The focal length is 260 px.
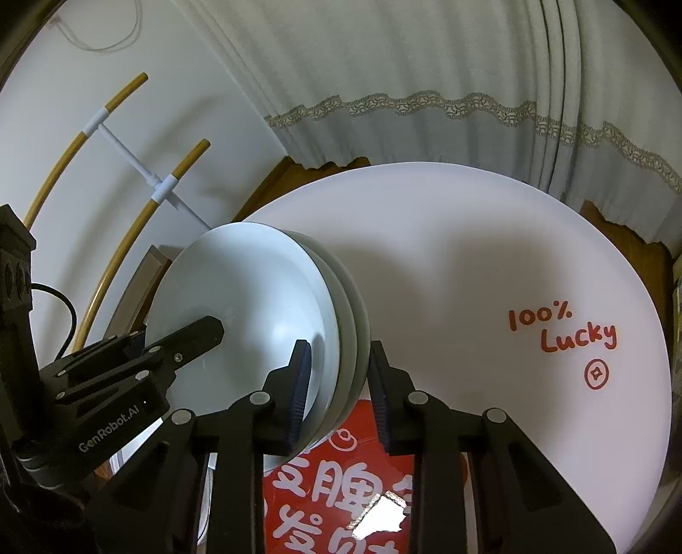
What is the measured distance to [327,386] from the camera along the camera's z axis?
0.313 ft

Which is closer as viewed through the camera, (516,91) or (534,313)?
(534,313)

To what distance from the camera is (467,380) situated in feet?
0.42

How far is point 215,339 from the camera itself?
0.525 feet

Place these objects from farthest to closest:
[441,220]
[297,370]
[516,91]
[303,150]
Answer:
1. [303,150]
2. [516,91]
3. [441,220]
4. [297,370]

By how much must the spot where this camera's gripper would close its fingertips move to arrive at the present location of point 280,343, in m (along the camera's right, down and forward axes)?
(-0.036, 0.003, 0.031)

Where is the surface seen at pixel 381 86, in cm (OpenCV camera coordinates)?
(17.1, -71.7, 75.9)

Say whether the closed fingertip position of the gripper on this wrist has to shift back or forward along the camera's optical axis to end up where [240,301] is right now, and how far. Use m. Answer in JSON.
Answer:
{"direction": "forward", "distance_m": 0.033}

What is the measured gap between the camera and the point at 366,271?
19.0cm

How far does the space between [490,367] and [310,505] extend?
141 mm

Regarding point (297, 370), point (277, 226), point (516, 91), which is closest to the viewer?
point (297, 370)

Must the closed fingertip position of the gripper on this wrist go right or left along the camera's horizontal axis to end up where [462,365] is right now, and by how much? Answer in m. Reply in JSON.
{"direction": "right", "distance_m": 0.072}

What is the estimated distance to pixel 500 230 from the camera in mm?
158

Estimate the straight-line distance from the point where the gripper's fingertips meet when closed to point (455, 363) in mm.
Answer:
70

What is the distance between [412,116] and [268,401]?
1.06 m

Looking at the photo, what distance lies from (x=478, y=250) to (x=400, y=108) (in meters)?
0.93

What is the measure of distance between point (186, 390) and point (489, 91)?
96.1 cm

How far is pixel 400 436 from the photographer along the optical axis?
0.06 metres

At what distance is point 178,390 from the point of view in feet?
0.45

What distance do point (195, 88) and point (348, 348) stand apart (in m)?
1.44

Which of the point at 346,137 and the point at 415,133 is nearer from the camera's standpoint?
the point at 415,133

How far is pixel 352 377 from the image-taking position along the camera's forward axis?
4.07 inches

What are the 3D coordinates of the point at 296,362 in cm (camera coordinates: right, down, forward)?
(-1.5, 3.2, 9.9)

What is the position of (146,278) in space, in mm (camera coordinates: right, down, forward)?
(-814, -13, 922)

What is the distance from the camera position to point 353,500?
0.12m

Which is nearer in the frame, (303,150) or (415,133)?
(415,133)

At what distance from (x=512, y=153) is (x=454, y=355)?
909mm
